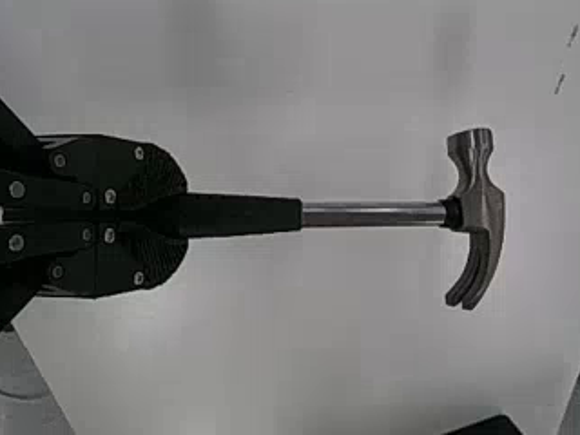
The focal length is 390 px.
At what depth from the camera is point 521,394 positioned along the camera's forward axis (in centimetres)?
50.4

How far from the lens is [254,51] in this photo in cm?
25.3

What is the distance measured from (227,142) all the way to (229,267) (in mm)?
104

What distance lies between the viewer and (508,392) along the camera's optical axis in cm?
49.5

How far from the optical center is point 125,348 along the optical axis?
0.34m

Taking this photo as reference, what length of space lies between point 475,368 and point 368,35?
39.8 cm

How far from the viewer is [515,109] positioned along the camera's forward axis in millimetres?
312

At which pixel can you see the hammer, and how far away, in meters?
(374, 214), 0.218 meters

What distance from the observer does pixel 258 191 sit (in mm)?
298

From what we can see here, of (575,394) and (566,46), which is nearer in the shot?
(566,46)

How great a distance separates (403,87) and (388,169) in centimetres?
6.3

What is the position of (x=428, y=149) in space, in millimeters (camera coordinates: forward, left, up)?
(311, -112, 55)

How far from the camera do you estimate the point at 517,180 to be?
13.59 inches

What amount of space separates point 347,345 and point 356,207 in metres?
0.22

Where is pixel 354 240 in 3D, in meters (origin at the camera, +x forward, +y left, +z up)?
(0.336, -0.055, -0.019)

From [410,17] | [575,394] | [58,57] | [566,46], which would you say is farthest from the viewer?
[575,394]

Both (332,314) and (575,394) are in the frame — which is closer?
(332,314)

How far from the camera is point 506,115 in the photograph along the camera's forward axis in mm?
313
